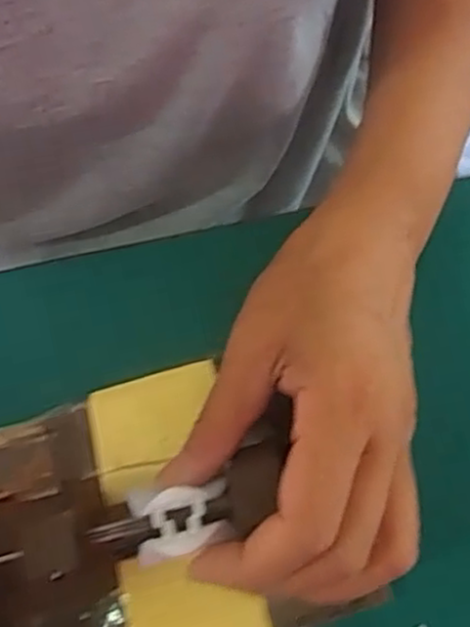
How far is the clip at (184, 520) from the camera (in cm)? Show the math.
Edges: (128, 500), (226, 484)
Physical span ≈ 3.4 cm
Span in the image = √((226 − 128)² + (500 − 484)²) = 99 px
Focal length ≈ 730 px
Distance = focal length × physical span / span in the image = 730 × 3.4 / 99 = 25.1 cm
